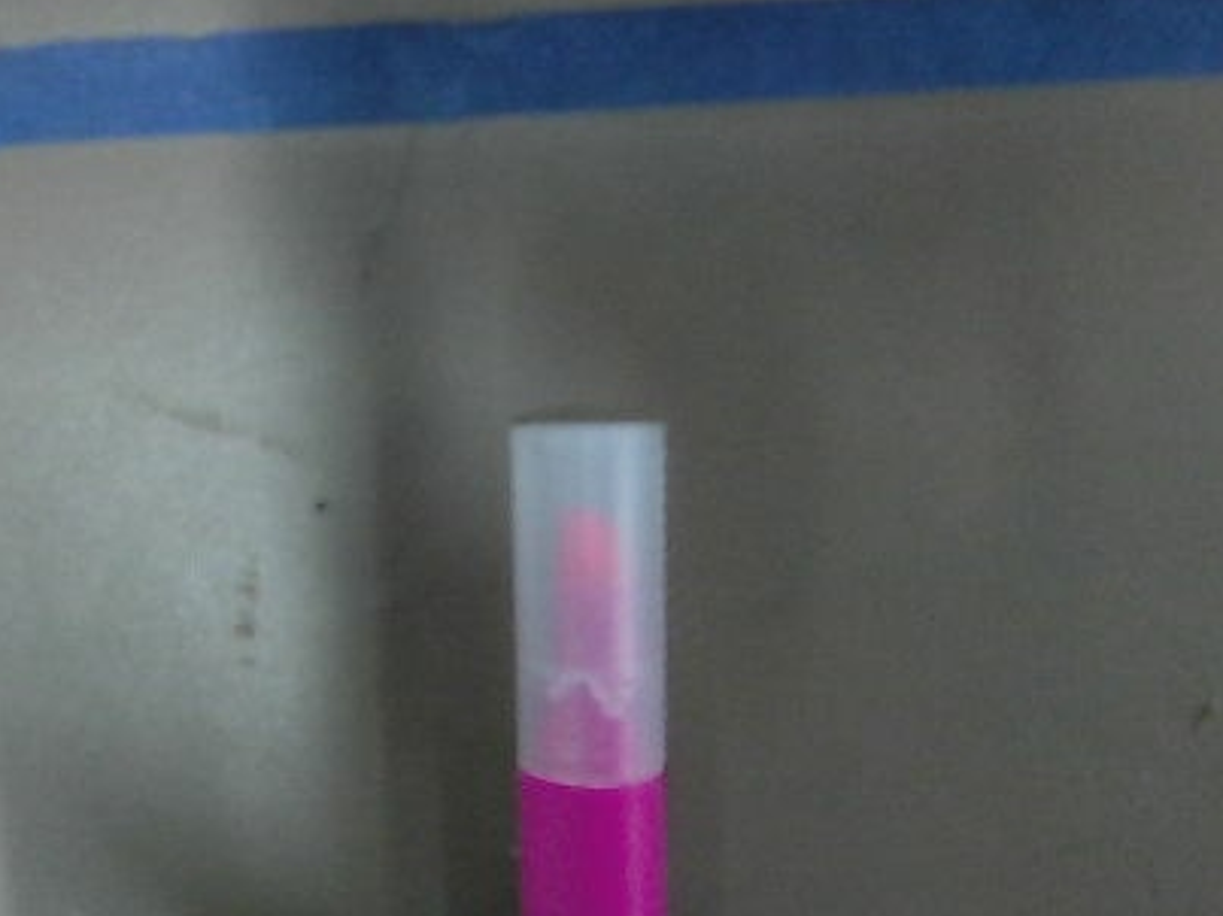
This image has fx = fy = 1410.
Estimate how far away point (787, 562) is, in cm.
15.3
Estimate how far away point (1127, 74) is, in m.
0.15
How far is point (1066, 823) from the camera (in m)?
0.16
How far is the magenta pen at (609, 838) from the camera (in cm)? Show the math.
True size ≈ 1.4 cm
Endpoints: (524, 838), (664, 838)
Size in pixels = 664 − 524 = 140 px
Depth = focal length × true size ÷ size in pixels = 1410 × 1.4 ÷ 140 = 14.1 cm
